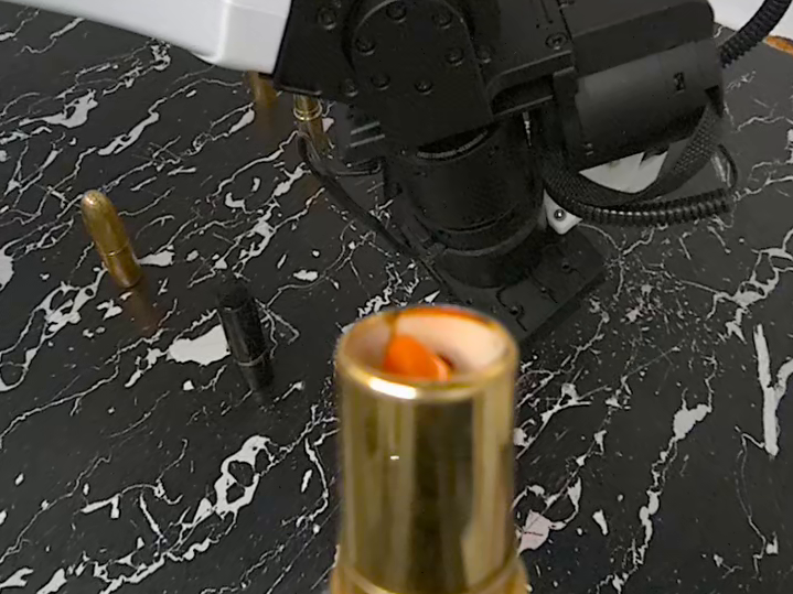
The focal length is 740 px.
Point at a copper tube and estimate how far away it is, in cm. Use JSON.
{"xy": [429, 587], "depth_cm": 6.3}
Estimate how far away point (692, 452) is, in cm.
40.5
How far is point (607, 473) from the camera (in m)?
0.396
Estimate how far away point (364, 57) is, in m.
0.210
